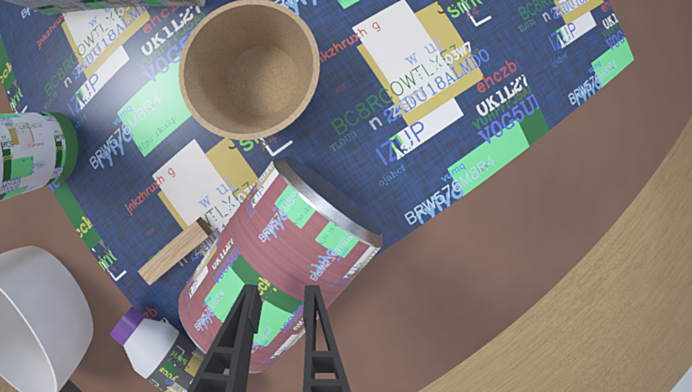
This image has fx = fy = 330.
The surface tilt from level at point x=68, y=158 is 89 deg.
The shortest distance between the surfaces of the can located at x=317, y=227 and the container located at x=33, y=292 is 12 centimetres.
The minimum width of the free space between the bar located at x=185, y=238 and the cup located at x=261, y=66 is 7 centimetres.
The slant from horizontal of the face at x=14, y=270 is 88 deg.
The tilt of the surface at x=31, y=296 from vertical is 1 deg.
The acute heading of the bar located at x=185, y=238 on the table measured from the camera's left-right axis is 36 deg.
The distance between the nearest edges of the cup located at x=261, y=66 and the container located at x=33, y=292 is 19 centimetres.
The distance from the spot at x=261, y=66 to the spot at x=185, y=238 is 12 centimetres.
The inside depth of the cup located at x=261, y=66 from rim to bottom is 5 centimetres.
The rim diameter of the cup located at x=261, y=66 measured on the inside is 6 centimetres.
